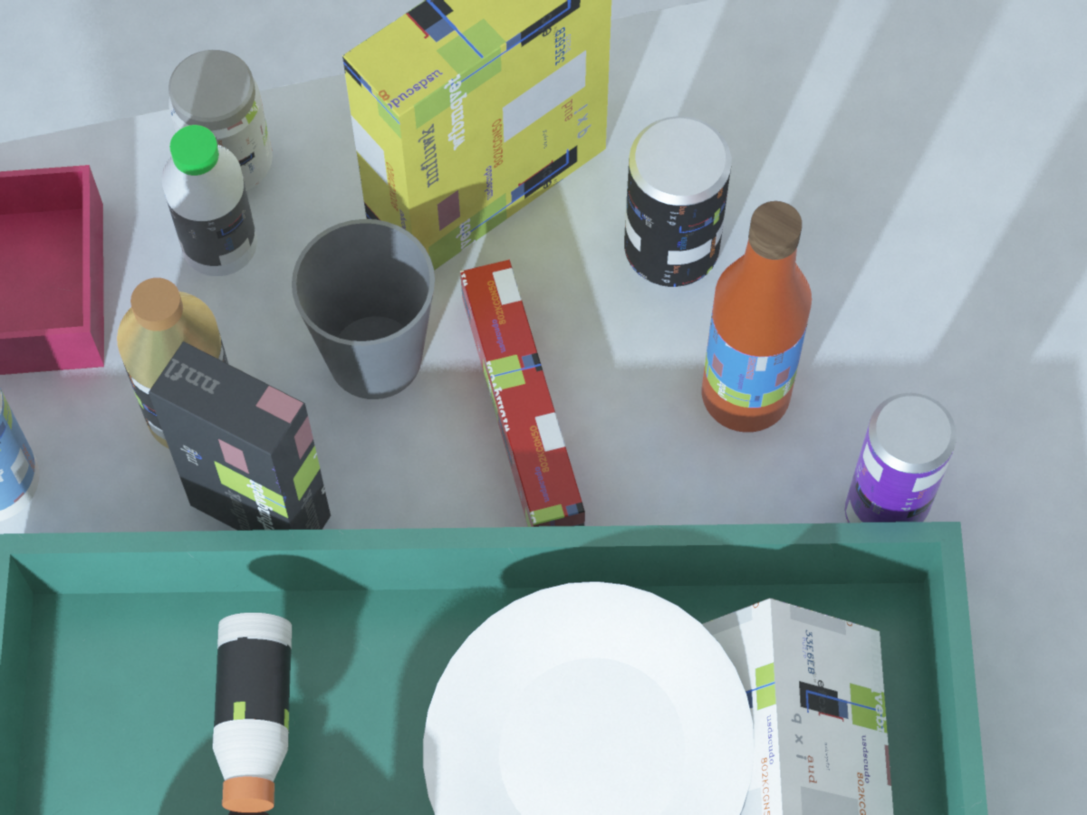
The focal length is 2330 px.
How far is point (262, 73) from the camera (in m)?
2.629
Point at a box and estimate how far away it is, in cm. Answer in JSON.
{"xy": [239, 445], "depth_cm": 136.4}
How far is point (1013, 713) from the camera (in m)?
1.467
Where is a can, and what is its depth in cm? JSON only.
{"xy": [901, 461], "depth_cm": 139.3}
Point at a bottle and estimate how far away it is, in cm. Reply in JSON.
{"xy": [208, 203], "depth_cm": 151.3}
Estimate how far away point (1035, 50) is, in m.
1.673
